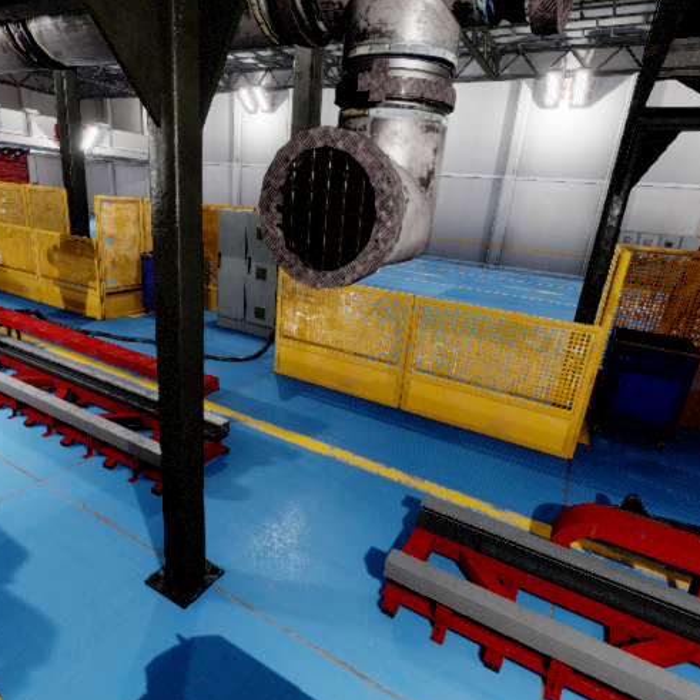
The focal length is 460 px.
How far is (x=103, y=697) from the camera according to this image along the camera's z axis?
2266 mm

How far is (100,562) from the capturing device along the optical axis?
3.07 meters

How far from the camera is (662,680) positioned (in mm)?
2361

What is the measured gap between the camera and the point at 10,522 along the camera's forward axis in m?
3.31

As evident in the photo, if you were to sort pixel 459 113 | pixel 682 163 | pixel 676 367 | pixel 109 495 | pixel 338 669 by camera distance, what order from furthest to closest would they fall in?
pixel 459 113 > pixel 682 163 > pixel 676 367 > pixel 109 495 > pixel 338 669

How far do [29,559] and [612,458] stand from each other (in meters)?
5.67

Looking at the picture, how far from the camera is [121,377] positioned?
6.04m

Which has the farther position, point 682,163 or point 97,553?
point 682,163

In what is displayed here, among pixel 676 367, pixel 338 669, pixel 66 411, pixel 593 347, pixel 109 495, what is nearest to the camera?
pixel 338 669

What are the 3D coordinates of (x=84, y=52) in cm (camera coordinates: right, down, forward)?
(-162, -181, 269)

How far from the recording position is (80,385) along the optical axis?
16.6 feet

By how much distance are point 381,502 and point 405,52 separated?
3.40 meters

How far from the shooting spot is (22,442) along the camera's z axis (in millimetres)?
4321

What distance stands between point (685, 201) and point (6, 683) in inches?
928

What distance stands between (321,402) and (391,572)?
10.4 feet

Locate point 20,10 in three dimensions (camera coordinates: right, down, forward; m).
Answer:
(-1.87, -1.93, 2.49)

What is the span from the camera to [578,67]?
19359 millimetres

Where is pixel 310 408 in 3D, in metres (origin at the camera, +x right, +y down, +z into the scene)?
(-0.52, 0.74, 5.73)

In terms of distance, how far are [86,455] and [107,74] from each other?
32.0 meters

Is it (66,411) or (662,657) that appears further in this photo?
(66,411)

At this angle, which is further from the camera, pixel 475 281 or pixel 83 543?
pixel 475 281

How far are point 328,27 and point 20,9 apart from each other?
1.88 m

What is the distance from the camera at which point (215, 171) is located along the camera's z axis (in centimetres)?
2856
